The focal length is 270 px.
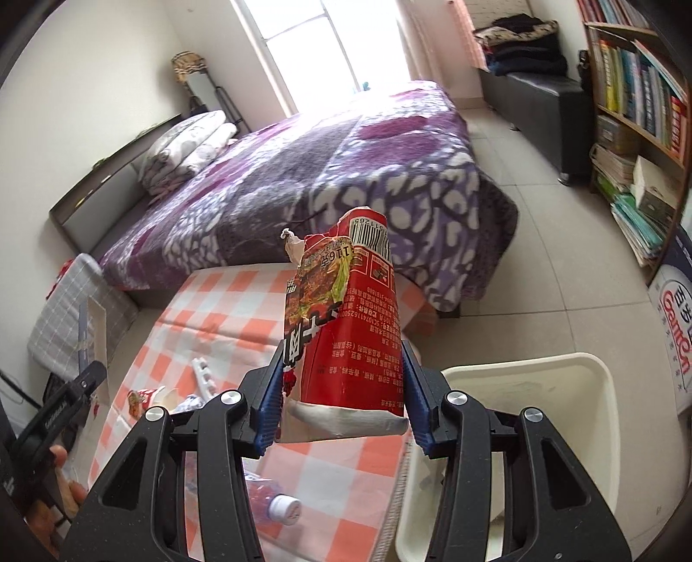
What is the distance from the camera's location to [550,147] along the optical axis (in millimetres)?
722

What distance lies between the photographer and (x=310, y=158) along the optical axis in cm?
58.3

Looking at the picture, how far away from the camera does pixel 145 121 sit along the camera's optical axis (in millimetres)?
1449

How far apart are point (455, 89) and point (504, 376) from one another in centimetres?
229.8

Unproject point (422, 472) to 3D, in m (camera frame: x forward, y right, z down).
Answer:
(0.194, 0.071, 0.177)

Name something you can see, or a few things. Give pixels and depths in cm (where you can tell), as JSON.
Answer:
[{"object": "white printed box", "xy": [675, 342]}, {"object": "bookshelf", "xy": [640, 100]}, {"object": "white bin", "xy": [584, 420]}, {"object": "red snack bag", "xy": [346, 329], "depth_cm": 9.2}]

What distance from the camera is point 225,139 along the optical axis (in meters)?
1.619

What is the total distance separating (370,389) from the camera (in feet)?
0.281

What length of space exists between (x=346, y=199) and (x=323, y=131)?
50.7 centimetres

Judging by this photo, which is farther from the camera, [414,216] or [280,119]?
[280,119]

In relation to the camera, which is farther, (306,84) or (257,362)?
(306,84)

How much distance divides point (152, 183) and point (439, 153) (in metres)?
1.924

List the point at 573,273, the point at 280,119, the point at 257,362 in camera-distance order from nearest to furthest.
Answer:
1. the point at 257,362
2. the point at 573,273
3. the point at 280,119

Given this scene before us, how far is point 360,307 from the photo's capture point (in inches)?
3.83

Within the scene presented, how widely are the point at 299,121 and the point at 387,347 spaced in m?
1.456

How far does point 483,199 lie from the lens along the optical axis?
14.41 inches

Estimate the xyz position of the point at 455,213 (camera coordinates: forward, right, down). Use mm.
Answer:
(354, 157, -100)

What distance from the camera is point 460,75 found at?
1.514 metres
